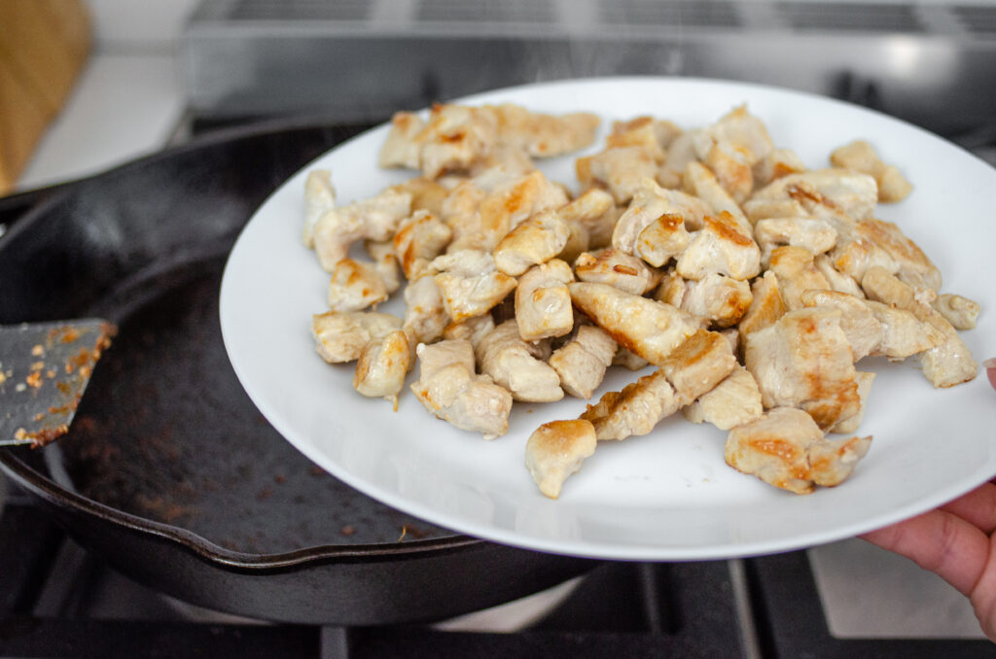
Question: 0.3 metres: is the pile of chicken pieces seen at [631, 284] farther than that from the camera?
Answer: Yes.

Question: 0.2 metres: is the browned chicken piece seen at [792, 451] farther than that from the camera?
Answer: Yes.

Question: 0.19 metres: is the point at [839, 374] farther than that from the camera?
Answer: Yes.

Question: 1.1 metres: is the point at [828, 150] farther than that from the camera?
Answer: No.

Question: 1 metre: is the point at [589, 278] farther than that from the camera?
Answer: No.

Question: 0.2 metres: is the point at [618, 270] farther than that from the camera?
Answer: Yes.

